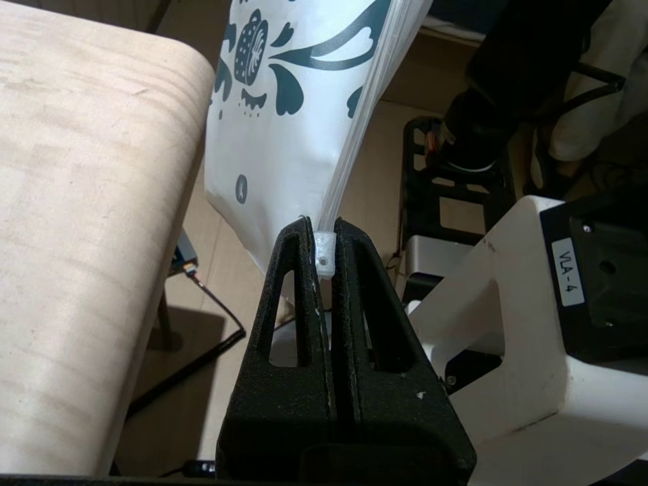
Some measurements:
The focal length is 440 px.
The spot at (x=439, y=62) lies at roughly 58 inches from the camera.
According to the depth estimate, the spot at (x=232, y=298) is 42 inches from the camera.
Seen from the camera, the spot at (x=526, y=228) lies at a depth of 11 inches.
